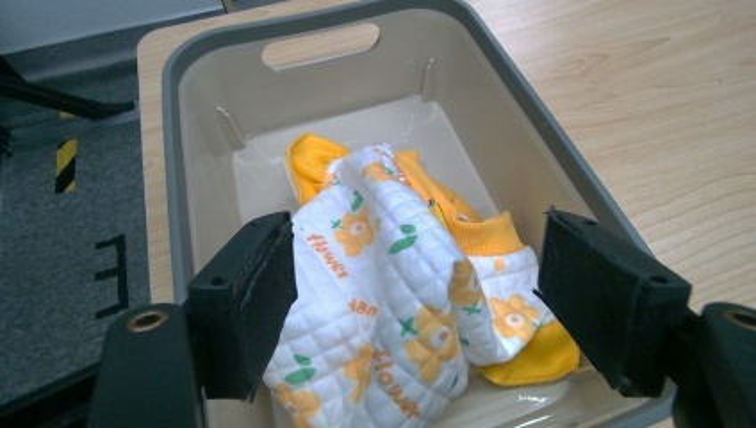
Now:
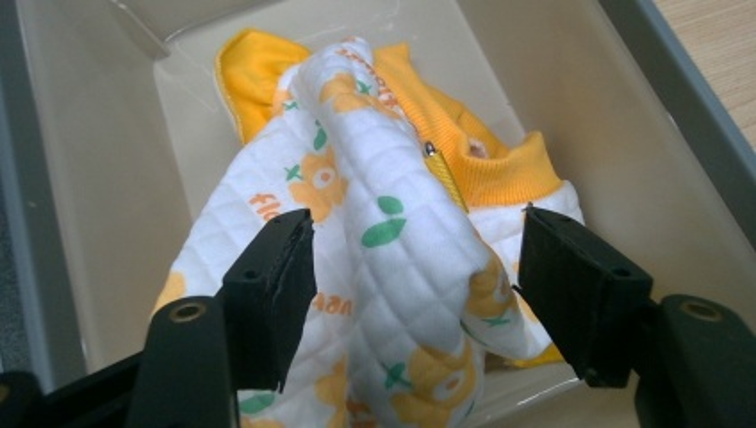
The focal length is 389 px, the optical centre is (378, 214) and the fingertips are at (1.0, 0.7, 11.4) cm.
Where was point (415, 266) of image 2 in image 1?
[422, 258]
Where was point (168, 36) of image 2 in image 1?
[247, 135]
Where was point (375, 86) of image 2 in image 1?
[396, 172]
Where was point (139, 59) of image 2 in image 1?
[226, 148]
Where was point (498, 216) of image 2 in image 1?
[478, 262]
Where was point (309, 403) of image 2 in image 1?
[338, 380]
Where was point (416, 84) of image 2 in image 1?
[423, 176]
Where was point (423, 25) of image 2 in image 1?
[429, 141]
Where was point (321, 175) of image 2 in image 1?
[356, 226]
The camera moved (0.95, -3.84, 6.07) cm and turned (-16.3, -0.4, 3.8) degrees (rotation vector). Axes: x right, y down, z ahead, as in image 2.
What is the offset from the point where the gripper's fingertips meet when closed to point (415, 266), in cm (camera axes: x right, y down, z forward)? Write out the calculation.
Same point in image 1: (422, 258)
Lens distortion: small
With the camera's turn undone = (422, 258) rotated by (16.3, 0.4, -3.8) degrees = (424, 143)
Shift in y = 143 − 266 = -123 px
Pixels from centre = 143 − 214 = -71 px
Depth = (focal length × move down − pixels from centre × move ahead) ÷ shift = (389 × (-3.84) − (-71) × 6.07) ÷ (-123) = (-1493.76 − (-430.97)) ÷ (-123) = -1062.79 ÷ (-123) = 8.6 cm
Right of the camera = (x − centre x) × depth ÷ focal length = (415 − 378) × 8.6 ÷ 389 = 0.8 cm
Down from the camera = (y − centre y) × depth ÷ focal length = (266 − 214) × 8.6 ÷ 389 = 1.1 cm
From the fingertips = (right, down, depth) − fingertips = (0.8, 1.1, 8.6) − (1.0, 0.7, 11.4) = (-0.2, 0.4, -2.8) cm
Between the fingers? maybe
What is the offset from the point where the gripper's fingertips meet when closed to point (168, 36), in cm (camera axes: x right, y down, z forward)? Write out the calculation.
Same point in image 1: (247, 135)
Lens distortion: small
With the camera's turn undone = (247, 135) rotated by (16.3, 0.4, -3.8) degrees = (227, 20)
Shift in x = 227 − 168 = 59 px
Pixels from centre = 227 − 378 = -151 px
Depth = (focal length × move right − pixels from centre × move ahead) ÷ shift = (389 × 0.95 − (-151) × 6.07) ÷ 59 = (369.55 − (-916.57)) ÷ 59 = 1286.12 ÷ 59 = 21.8 cm
Right of the camera ≈ -11.9 cm
Down from the camera ≈ -10.1 cm
From the fingertips = (right, down, depth) − fingertips = (-11.9, -10.1, 21.8) − (1.0, 0.7, 11.4) = (-12.9, -10.8, 10.4) cm
Between the fingers? no
